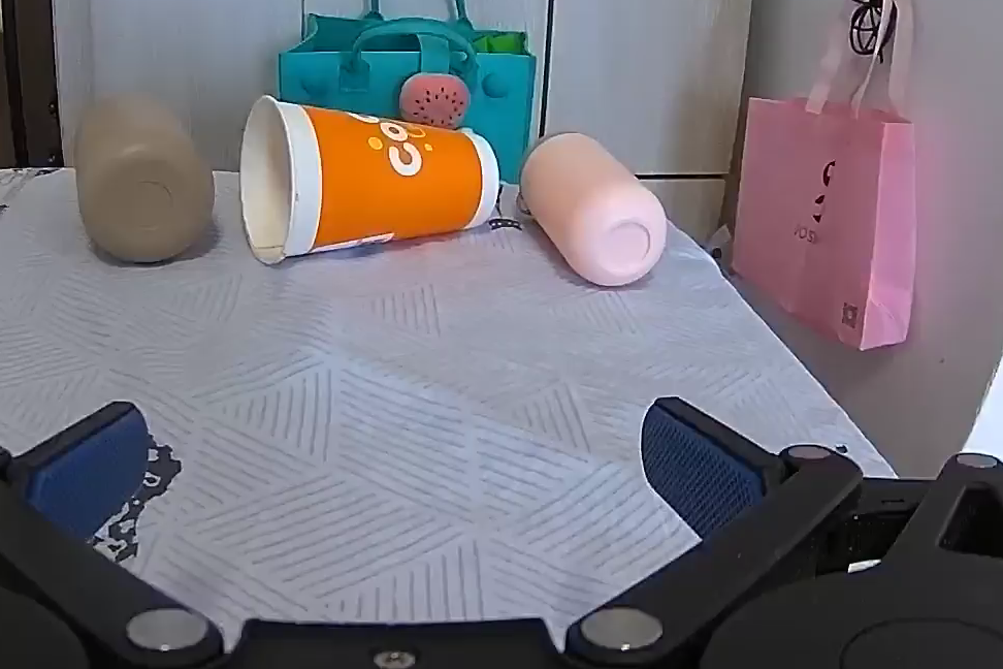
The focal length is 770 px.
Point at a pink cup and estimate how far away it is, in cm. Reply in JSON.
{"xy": [602, 219], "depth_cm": 39.3}
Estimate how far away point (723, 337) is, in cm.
36.5
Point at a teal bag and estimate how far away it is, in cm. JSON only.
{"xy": [356, 65], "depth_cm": 84.3}
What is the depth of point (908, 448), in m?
0.735
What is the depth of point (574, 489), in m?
0.256
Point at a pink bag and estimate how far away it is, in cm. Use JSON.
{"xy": [826, 196], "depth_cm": 85.1}
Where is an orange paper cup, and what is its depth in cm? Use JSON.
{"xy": [321, 178], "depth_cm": 38.9}
